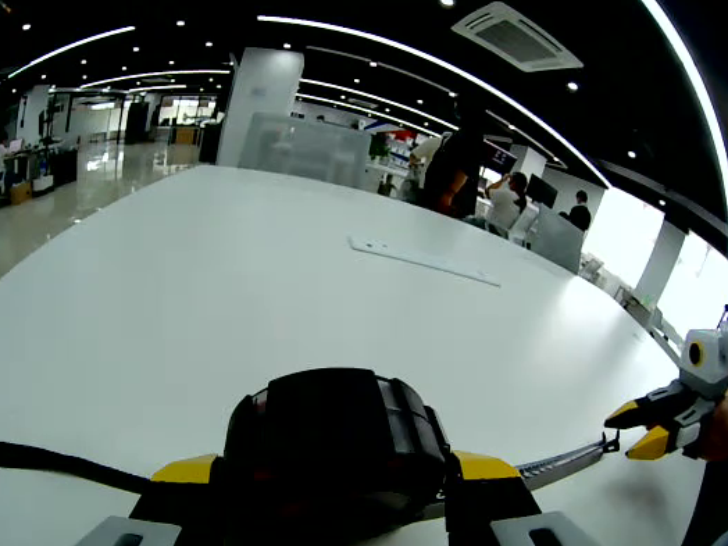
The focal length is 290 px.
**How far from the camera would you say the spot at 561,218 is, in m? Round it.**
1.40 meters

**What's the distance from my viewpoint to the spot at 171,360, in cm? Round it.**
16 centimeters

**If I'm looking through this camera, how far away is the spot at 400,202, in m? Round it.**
1.02 meters

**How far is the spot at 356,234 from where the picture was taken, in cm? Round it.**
52 centimeters

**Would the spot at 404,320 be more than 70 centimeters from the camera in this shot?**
No

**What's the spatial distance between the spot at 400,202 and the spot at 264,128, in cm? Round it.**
57 centimeters

